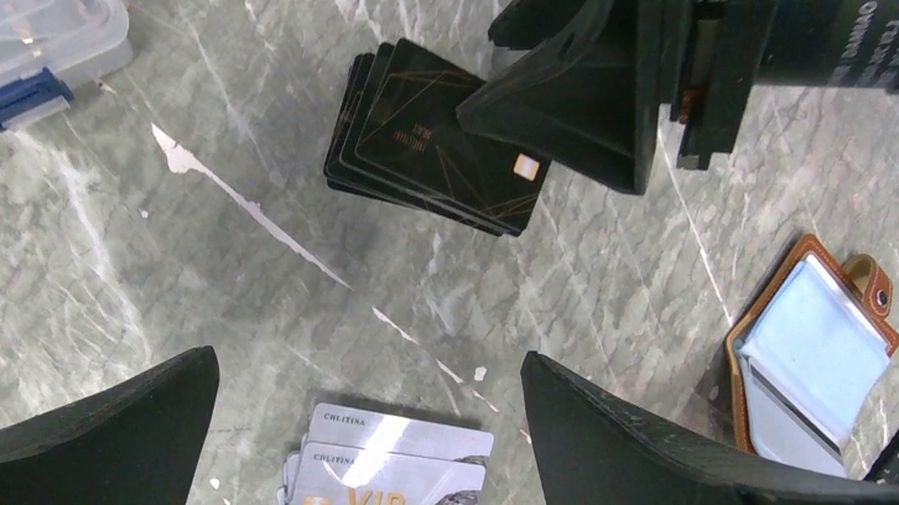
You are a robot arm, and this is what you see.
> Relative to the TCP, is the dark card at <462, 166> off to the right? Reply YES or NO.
YES.
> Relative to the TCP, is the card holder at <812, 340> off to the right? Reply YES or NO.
YES.
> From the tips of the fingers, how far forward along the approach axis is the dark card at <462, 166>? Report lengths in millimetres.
About 105 mm.
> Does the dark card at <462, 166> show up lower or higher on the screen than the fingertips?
Higher.
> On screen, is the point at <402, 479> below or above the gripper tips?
Below.
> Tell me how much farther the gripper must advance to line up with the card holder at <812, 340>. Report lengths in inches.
About 3.5 in.
